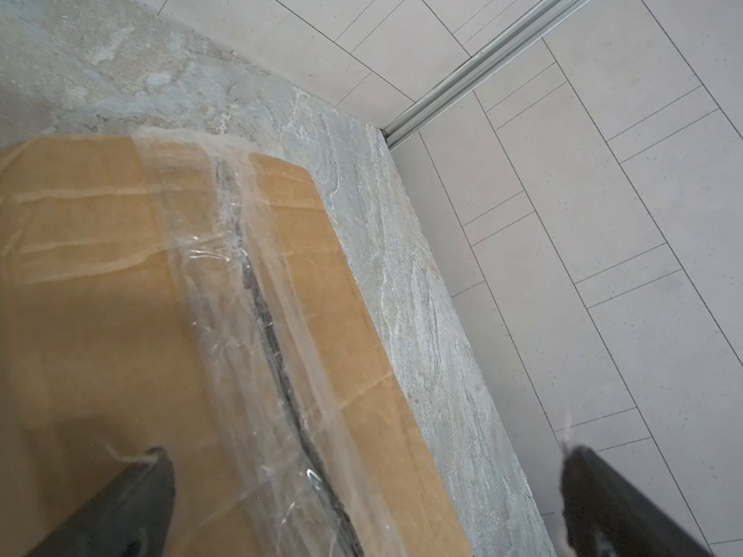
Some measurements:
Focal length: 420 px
Input: The small brown cardboard express box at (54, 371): how far in front of the fingers, along the direction the hand points? Tell me briefly.
Output: About 2.0 centimetres, forward only.
Input: left or right for the small brown cardboard express box
Tell me briefly.
Output: Left, no doubt.
Input: wrist view, how much up or down to line the jaws with the small brown cardboard express box? Answer in a sentence.
Output: That's 1.0 centimetres up, gripper frame.
